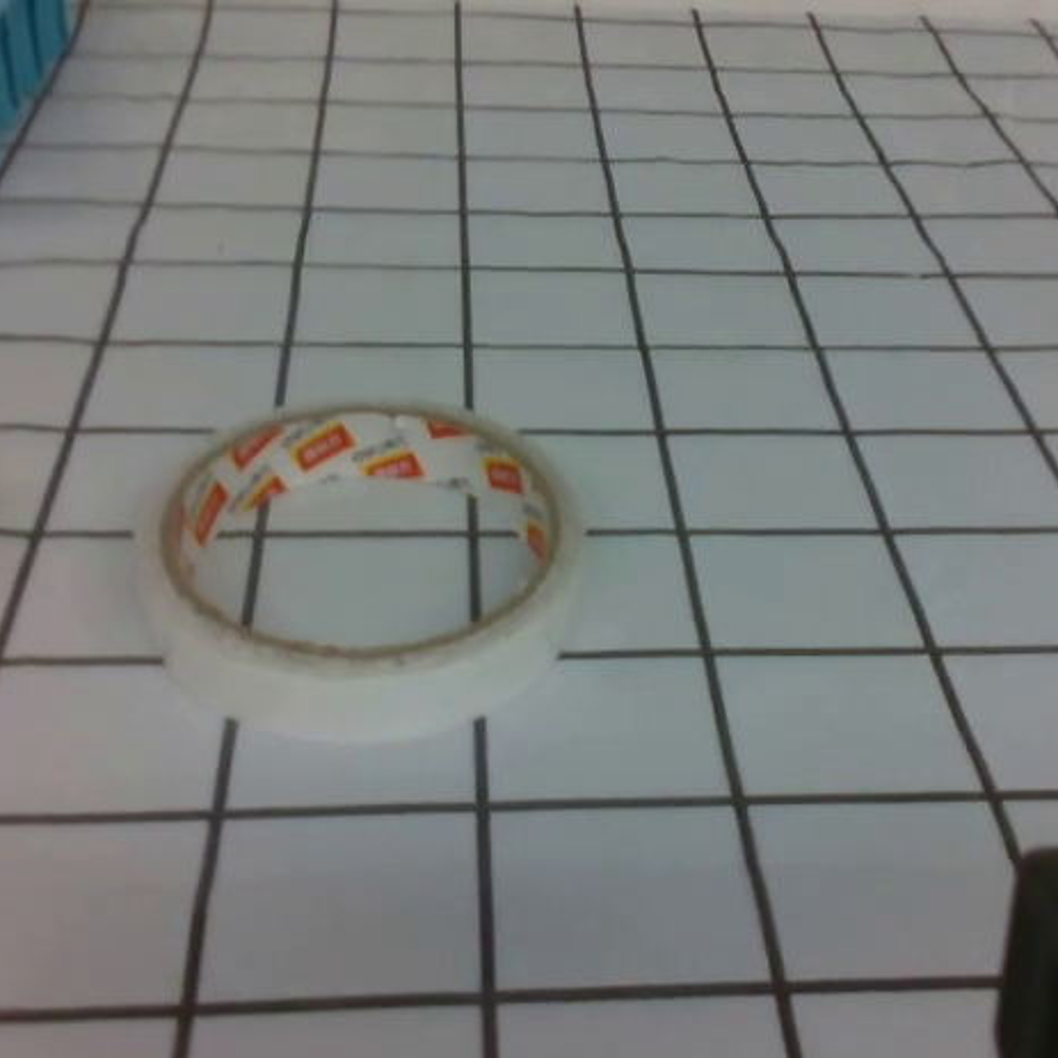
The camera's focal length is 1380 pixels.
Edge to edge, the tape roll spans 91 mm.
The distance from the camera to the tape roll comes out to 264 mm.
